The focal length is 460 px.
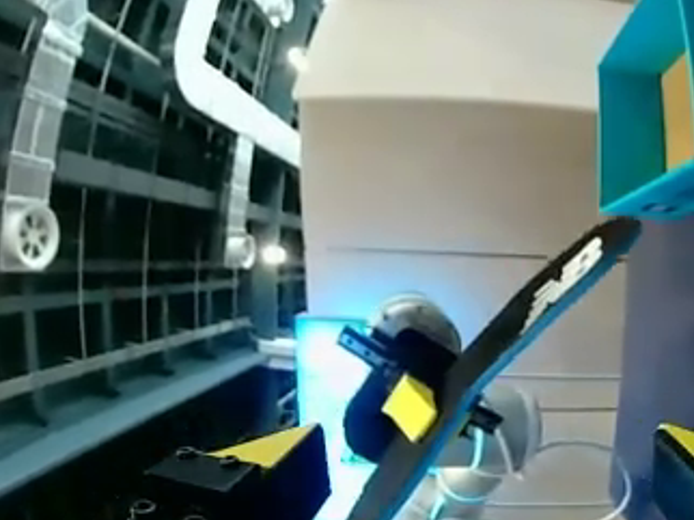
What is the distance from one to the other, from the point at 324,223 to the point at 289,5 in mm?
5455

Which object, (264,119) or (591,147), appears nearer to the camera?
(591,147)

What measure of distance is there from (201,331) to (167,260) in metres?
1.365

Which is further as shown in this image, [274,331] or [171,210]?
[274,331]

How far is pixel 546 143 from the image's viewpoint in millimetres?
1664

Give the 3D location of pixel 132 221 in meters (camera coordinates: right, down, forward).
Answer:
(-2.828, -0.485, 5.414)

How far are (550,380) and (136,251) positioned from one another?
5269 mm

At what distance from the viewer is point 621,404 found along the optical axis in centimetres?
85.3

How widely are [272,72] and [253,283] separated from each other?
3381mm

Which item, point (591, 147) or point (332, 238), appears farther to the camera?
point (332, 238)

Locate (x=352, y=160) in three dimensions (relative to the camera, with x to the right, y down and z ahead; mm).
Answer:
(12, -418, 1916)

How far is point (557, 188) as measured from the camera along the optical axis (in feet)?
5.773

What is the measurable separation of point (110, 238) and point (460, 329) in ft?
15.401

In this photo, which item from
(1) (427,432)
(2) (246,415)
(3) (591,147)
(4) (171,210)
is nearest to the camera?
(1) (427,432)

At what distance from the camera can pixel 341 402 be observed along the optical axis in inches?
73.79

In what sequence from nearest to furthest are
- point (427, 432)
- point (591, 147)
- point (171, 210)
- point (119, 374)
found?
point (427, 432) → point (591, 147) → point (119, 374) → point (171, 210)

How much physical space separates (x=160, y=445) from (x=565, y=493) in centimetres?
543.9

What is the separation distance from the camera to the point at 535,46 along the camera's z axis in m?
1.673

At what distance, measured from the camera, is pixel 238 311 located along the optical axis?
24.828ft

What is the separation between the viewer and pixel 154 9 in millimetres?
4806

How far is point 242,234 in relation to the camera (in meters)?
6.803

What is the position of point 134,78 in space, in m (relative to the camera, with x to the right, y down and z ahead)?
(-2.788, -2.134, 4.898)

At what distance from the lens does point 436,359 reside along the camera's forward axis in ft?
1.059
